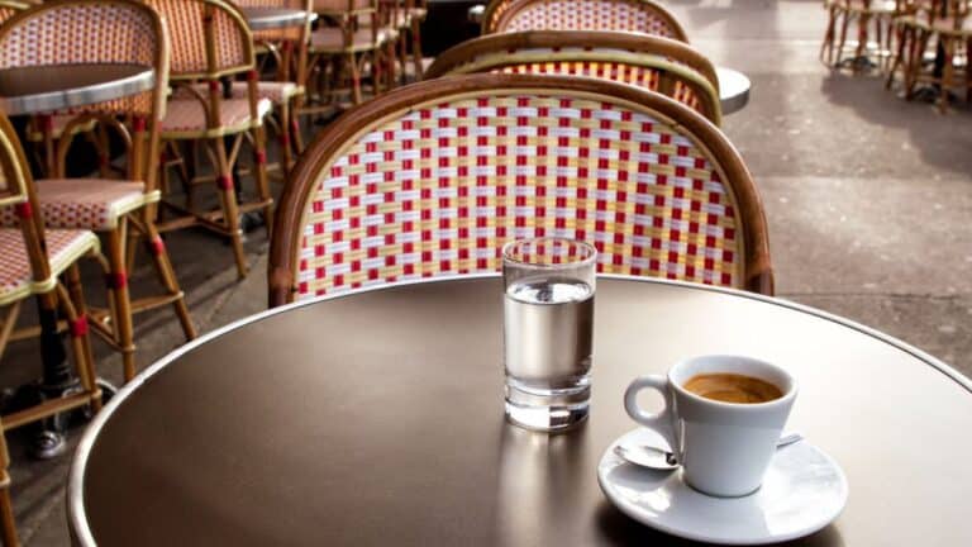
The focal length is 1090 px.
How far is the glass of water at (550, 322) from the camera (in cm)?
79.1
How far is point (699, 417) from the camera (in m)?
0.664
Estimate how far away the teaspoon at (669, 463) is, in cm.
72.0
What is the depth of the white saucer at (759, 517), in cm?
66.8
